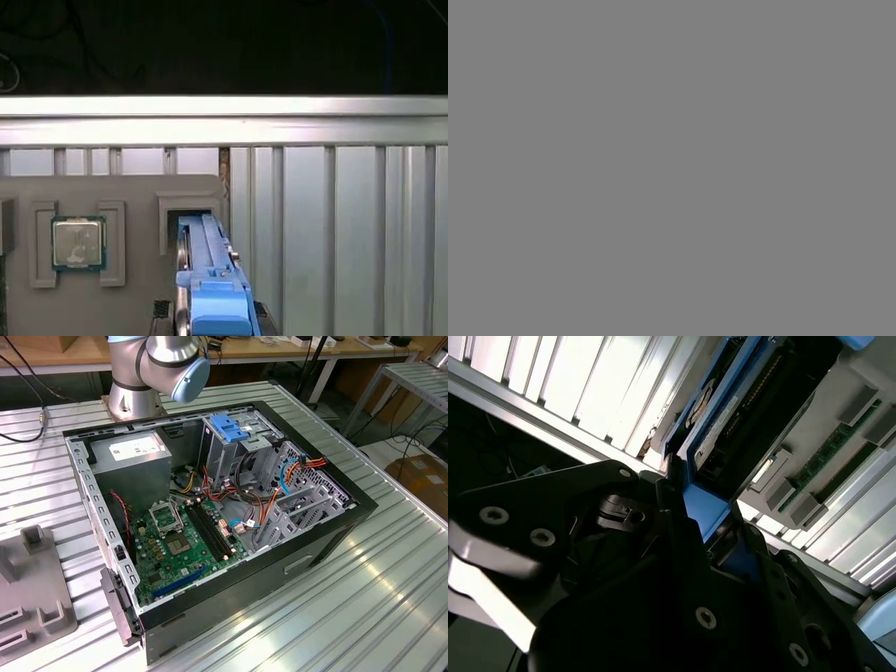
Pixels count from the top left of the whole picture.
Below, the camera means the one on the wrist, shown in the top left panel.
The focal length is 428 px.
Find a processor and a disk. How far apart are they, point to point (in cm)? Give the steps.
Processor: at (78, 243), depth ≈ 28.7 cm
Disk: at (204, 261), depth ≈ 16.6 cm
Gap in the image plane ≈ 8.3 cm
Depth gap = 28.7 - 16.6 = 12.1 cm
Distance = sqrt(gap in the image plane^2 + depth gap^2) = sqrt(8.3^2 + 12.1^2) = 14.7 cm
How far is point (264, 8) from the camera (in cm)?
113.9
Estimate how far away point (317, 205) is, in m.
0.320
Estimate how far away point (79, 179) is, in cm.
29.8
